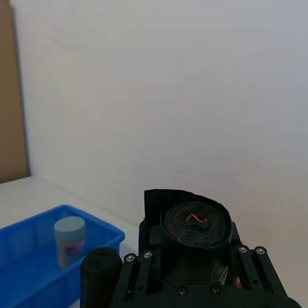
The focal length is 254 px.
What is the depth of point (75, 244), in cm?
42.9
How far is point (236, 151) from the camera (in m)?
0.422
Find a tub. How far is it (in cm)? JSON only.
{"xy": [70, 239], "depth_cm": 42.1}
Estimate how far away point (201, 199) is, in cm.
15.5
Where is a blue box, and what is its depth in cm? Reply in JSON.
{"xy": [21, 270], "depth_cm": 43.3}
